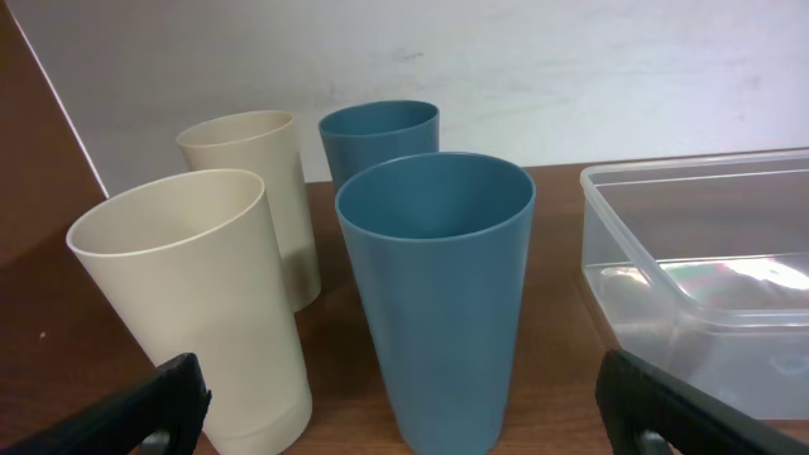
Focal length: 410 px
Prompt: If I flick the container at x=695, y=252 sideways toward whichever left-or-right border of the image is farthest, does it go left or right?
Response: left

Prompt: If someone accidentally deleted half the image and the part of the container at x=695, y=252 survived, which half went, right or left?
Response: left

